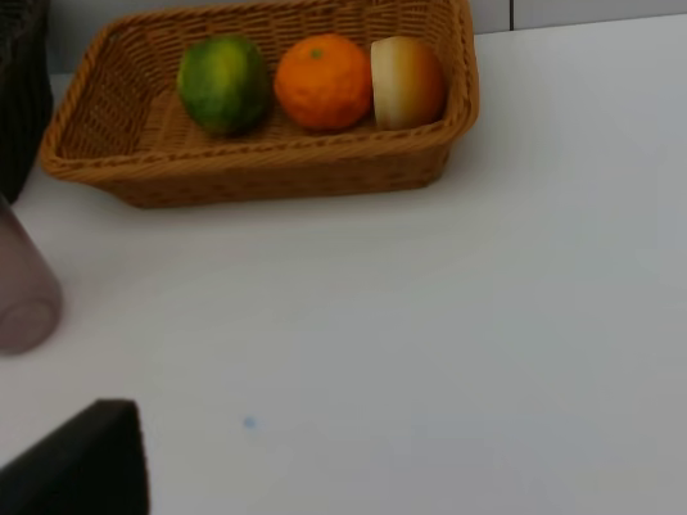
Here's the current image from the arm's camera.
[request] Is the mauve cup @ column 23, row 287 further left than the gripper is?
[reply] yes
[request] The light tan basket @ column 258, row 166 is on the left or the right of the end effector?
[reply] left
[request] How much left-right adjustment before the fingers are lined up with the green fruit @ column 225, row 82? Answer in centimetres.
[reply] left: 12.0 cm
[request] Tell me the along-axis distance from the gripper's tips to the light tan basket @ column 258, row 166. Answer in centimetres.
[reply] 32.4 cm
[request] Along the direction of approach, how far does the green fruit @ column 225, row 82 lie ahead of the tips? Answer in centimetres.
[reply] 39.7 cm
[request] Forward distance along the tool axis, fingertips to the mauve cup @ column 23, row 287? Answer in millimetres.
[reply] 273 mm
